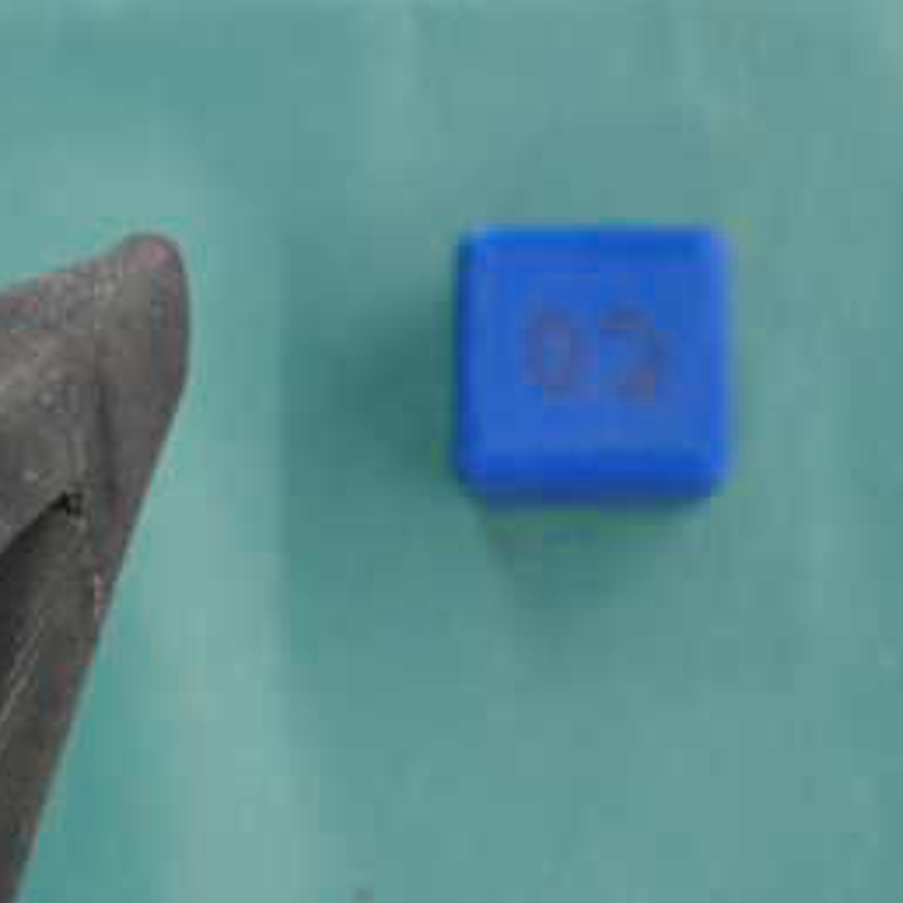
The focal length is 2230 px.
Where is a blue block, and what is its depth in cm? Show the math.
Location: (593, 358)
Endpoints: (453, 365), (729, 365)
Span in the image = 729 − 453 = 276 px
True span ≈ 4.0 cm
Distance = focal length × true span / span in the image = 2230 × 4.0 / 276 = 32.3 cm
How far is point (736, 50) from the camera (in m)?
0.372
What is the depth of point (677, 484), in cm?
32.1
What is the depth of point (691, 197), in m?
0.367
